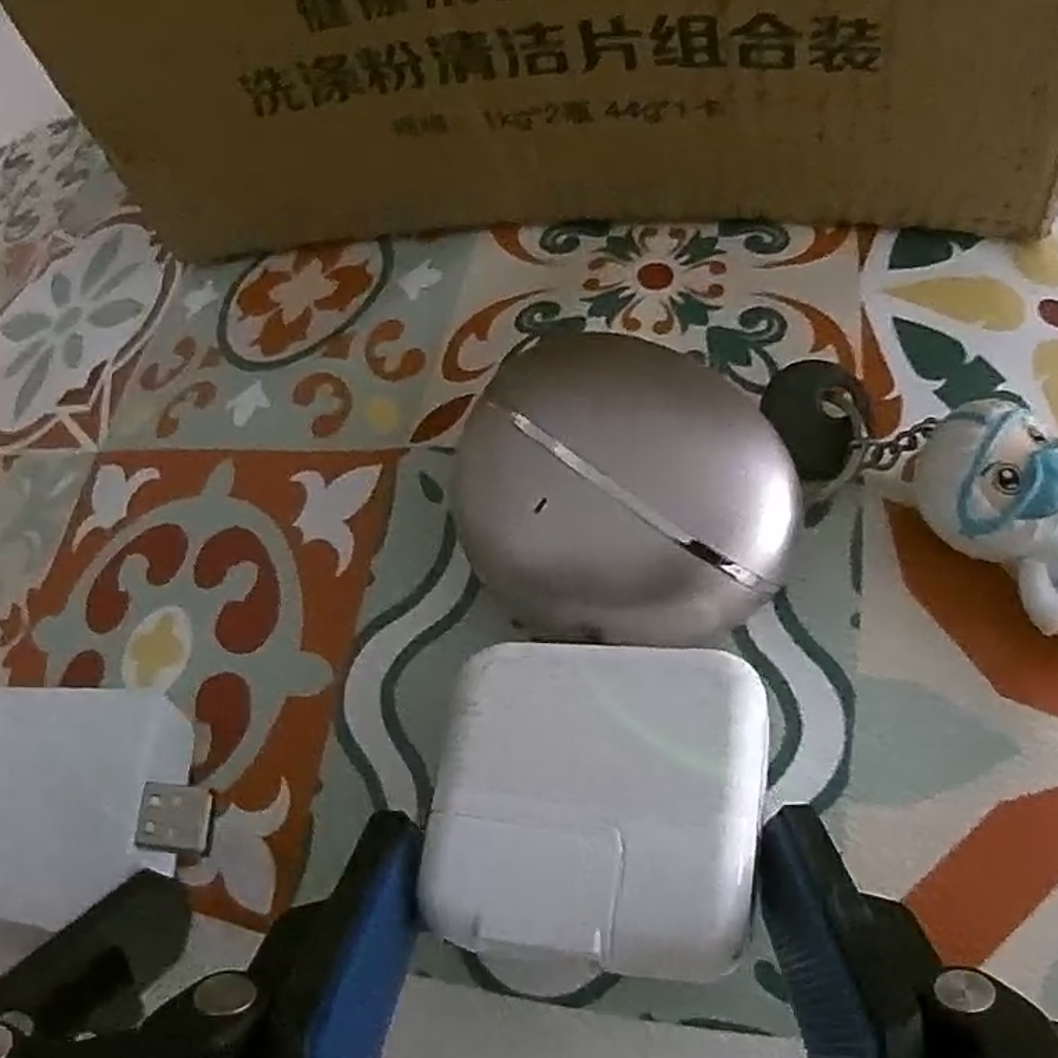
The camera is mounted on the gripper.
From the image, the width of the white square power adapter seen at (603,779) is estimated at 4 centimetres.
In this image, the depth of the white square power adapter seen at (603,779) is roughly 11 centimetres.
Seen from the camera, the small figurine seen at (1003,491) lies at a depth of 12 centimetres.
